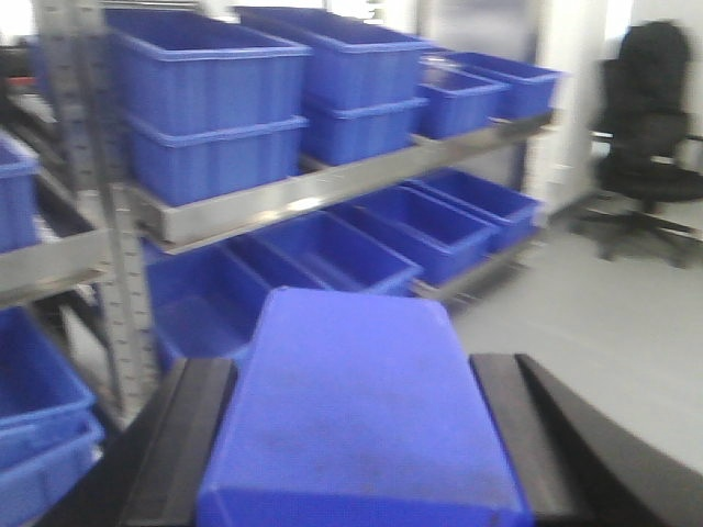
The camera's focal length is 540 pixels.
What's the camera's distance to the point at (528, 34), in m? No need to be exact.
2.2 m
Could you figure out which of the point at (374, 208) and the point at (562, 226) is farther away?
the point at (562, 226)
Which has the larger distance to the camera, the point at (402, 182) or the point at (580, 477)?
the point at (402, 182)
